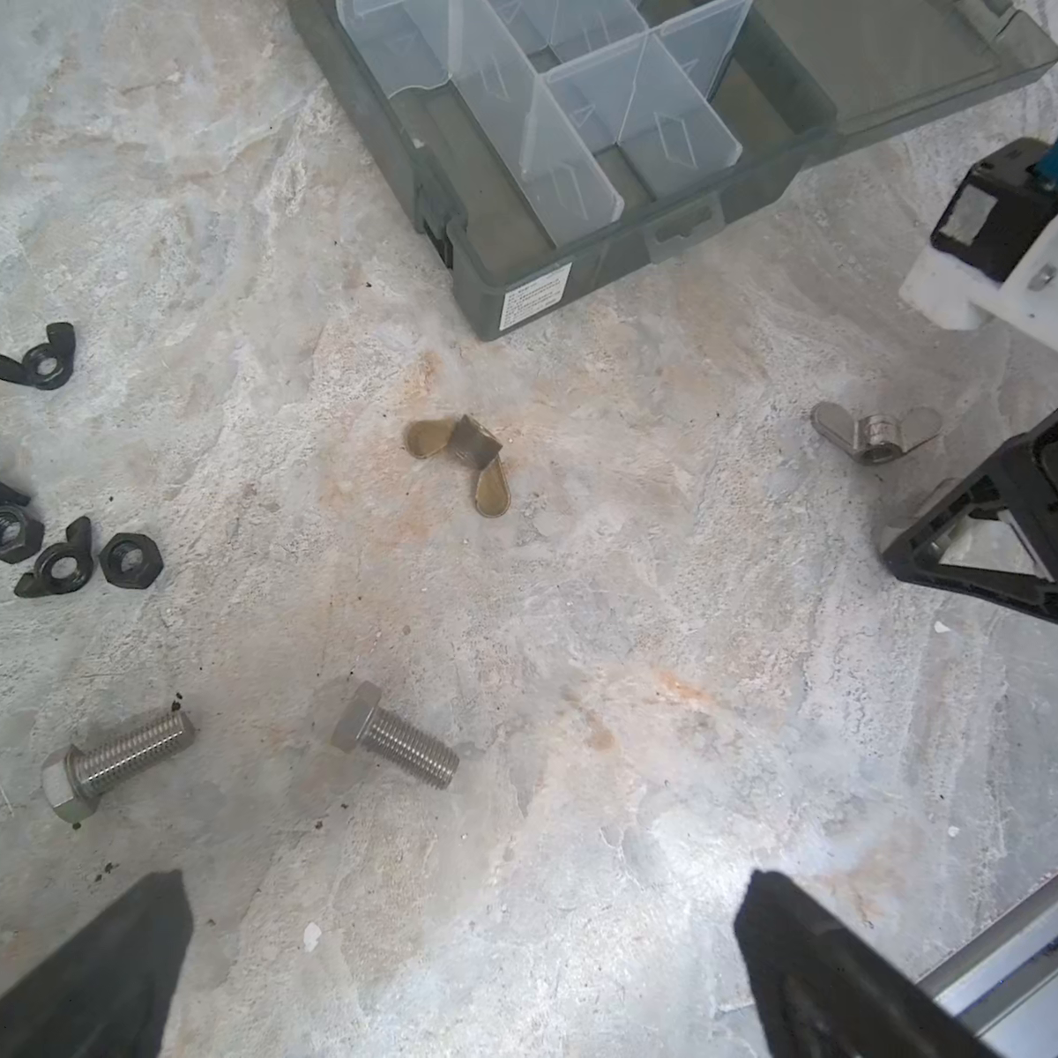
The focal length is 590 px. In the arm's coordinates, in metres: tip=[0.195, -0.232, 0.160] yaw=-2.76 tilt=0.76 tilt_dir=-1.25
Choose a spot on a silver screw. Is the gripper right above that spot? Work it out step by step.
Silver screw: at (372, 725)
Spot straight below the gripper: (439, 810)
Error right in the image: about -0.027 m
Error up in the image: about 0.031 m
Image right, in the arm's axes = (cos(yaw), sin(yaw)) = (cos(-2.76), sin(-2.76)) = (-0.928, -0.372)
Image up, in the arm's axes = (-sin(yaw), cos(yaw)) = (0.372, -0.928)
Move = error right * image right + error up * image up = -0.027 * (-0.928, -0.372) + 0.031 * (0.372, -0.928) = (0.037, -0.019) m
New position = tip + move = (0.195, -0.232) + (0.037, -0.019) = (0.232, -0.251) m
Length of the move = sqrt(0.037^2 + (-0.019)^2) = 0.042 m
Lined up (within 0.02 m)? 0.042 >= 0.02, so no
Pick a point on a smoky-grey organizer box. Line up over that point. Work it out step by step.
Smoky-grey organizer box: at (572, 134)
Spot straight below the gripper: (439, 810)
Error right in the image: about 0.057 m
Error up in the image: about 0.267 m
Image right, in the arm's axes = (cos(yaw), sin(yaw)) = (cos(-2.76), sin(-2.76)) = (-0.928, -0.372)
Image up, in the arm's axes = (-sin(yaw), cos(yaw)) = (0.372, -0.928)
Move = error right * image right + error up * image up = 0.057 * (-0.928, -0.372) + 0.267 * (0.372, -0.928) = (0.046, -0.269) m
New position = tip + move = (0.195, -0.232) + (0.046, -0.269) = (0.241, -0.501) m
Length of the move = sqrt(0.046^2 + (-0.269)^2) = 0.273 m
Already lined up (within 0.02 m)? 0.273 >= 0.02, so no
